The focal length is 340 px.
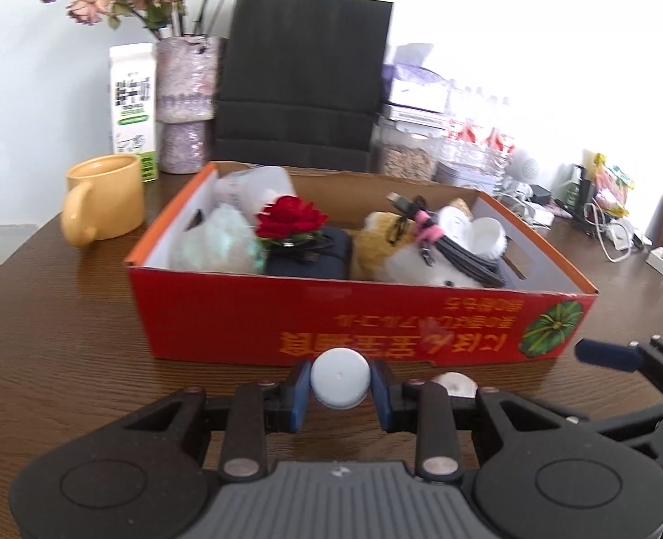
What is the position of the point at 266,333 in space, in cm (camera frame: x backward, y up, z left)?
(-18.6, -3.5, 3.6)

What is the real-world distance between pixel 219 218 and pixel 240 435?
17.1cm

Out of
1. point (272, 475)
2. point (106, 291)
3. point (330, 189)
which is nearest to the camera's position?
point (272, 475)

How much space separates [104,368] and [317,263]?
0.172m

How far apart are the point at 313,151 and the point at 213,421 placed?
496 millimetres

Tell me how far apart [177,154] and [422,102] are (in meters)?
0.407

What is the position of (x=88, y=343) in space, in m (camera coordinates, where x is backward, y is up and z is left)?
(-0.193, -0.050, 0.174)

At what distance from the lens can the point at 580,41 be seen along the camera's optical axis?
0.494m

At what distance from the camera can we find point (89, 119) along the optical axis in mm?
529

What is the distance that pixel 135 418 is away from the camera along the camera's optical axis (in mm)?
72

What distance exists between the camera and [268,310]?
0.176 m

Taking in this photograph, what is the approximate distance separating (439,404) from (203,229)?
0.183m

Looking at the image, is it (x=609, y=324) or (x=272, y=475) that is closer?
(x=272, y=475)

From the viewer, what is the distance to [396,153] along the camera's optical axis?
52.8 cm

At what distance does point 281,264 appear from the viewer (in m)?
0.251

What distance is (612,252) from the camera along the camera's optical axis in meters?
0.528

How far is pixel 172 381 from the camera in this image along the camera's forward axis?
0.600 ft

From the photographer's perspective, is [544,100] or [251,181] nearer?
[251,181]

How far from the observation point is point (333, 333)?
0.624ft

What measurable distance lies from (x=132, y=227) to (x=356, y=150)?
35.6 centimetres

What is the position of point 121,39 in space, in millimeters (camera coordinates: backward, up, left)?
(-456, 457, 415)

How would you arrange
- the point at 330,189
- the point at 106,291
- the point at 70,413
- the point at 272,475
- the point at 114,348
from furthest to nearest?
the point at 330,189 > the point at 106,291 > the point at 114,348 > the point at 70,413 > the point at 272,475
